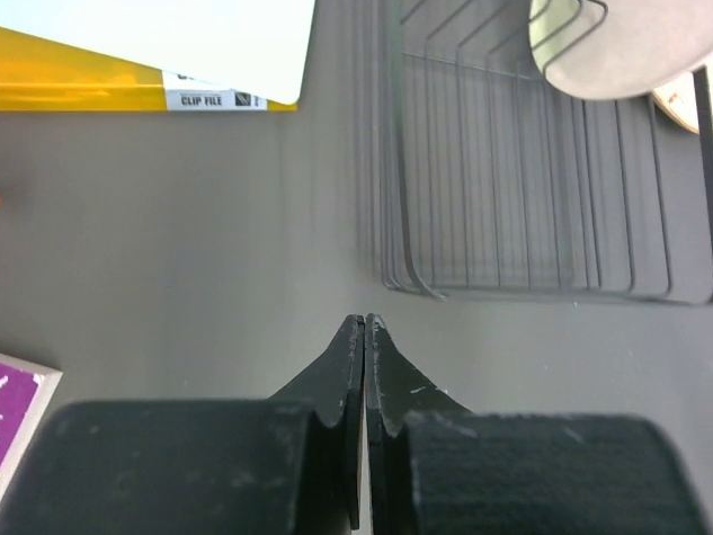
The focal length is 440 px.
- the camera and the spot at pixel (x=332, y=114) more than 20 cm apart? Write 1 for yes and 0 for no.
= 1
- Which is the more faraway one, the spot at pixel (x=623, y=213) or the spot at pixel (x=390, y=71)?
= spot at pixel (x=623, y=213)
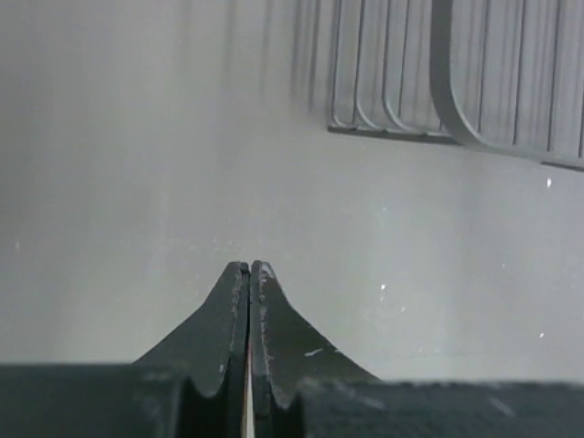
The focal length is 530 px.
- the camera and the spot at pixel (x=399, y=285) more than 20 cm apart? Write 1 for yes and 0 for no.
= 1
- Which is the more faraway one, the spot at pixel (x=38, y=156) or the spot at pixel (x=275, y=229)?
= spot at pixel (x=275, y=229)
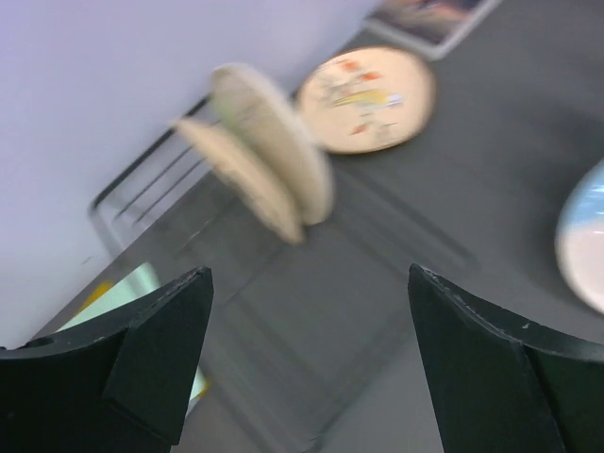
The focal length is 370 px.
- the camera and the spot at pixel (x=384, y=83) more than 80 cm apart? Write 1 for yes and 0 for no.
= 0
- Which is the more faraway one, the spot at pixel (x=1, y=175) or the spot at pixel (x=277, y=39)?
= spot at pixel (x=277, y=39)
